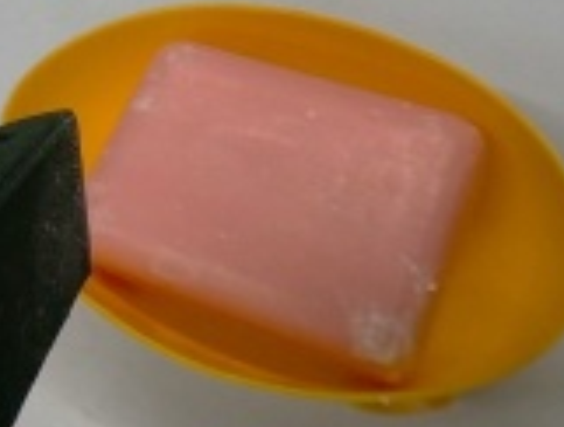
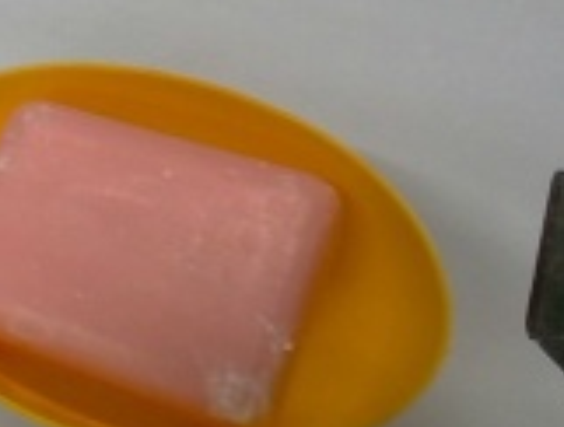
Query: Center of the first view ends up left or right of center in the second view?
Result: Left
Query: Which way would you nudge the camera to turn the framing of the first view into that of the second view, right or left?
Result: Right
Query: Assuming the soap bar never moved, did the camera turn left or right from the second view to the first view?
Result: Left
